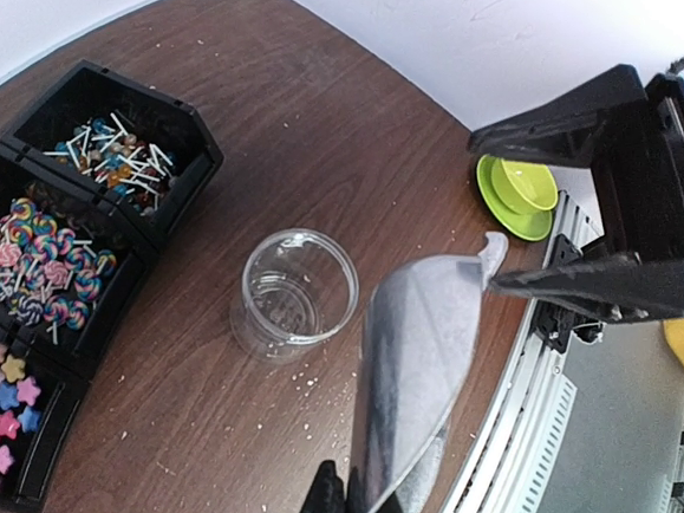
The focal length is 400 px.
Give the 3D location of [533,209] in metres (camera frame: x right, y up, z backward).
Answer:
(0.267, 0.067, -0.510)

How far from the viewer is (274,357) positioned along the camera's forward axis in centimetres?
34.0

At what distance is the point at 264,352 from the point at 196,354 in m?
0.059

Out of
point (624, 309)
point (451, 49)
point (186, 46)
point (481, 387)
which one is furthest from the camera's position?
point (451, 49)

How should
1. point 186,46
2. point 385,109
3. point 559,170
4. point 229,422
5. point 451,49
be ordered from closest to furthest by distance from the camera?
point 229,422 < point 186,46 < point 385,109 < point 451,49 < point 559,170

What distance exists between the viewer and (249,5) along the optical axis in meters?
0.545

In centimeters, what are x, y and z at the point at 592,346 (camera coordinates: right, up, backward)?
(38.0, -13.4, -51.1)

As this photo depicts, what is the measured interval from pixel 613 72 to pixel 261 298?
32.1 cm

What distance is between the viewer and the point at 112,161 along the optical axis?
1.124 feet

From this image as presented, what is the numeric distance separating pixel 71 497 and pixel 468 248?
1.648 feet

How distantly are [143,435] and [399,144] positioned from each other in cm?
45.4

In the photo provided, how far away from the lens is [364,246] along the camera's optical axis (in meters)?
0.430

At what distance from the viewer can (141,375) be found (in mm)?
294

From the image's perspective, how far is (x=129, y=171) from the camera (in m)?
0.343

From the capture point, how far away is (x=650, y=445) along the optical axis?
0.483 m

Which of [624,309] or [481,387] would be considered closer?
[624,309]

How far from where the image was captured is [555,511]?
0.375 meters

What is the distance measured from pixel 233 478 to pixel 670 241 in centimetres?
33.6

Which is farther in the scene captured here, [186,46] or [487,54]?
[487,54]

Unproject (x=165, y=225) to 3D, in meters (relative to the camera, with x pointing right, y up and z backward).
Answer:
(-0.151, 0.028, -0.319)

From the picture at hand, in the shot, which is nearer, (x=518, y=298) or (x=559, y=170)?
(x=518, y=298)

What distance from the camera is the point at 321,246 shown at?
1.009ft

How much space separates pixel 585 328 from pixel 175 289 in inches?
21.36
